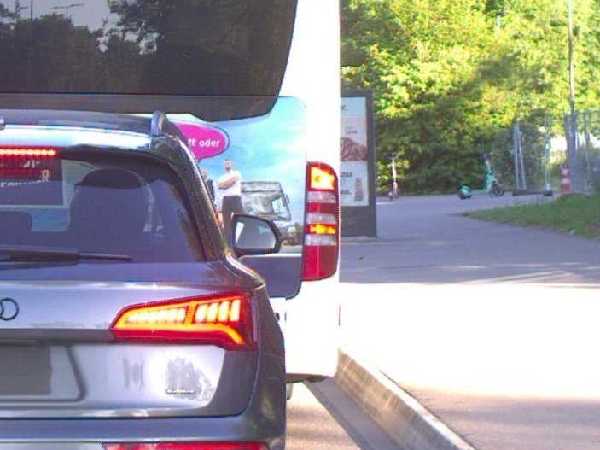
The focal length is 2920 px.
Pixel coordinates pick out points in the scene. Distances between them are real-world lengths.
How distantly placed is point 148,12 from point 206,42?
1.05ft

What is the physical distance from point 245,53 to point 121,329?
5.92 metres

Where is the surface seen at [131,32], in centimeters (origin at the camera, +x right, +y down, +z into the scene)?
(-83, -95, 1442)

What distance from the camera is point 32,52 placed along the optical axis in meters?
14.4

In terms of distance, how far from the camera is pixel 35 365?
8.72 meters

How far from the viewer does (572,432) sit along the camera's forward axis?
13.9 metres

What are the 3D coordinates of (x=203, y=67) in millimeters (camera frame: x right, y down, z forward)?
(-475, -772, 14436)

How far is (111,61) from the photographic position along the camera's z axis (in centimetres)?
1440

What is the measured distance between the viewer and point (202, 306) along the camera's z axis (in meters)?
8.86

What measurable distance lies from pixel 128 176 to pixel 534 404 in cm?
646

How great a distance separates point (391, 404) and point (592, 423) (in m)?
3.06

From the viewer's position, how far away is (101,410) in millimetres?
8657

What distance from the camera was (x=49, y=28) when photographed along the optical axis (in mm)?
14408

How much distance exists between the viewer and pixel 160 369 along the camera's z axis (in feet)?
28.6

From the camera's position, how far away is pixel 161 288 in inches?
345

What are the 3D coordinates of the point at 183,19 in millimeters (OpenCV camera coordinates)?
(-574, -1010, 14440)

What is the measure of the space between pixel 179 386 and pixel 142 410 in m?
0.14

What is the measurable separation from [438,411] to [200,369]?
658cm
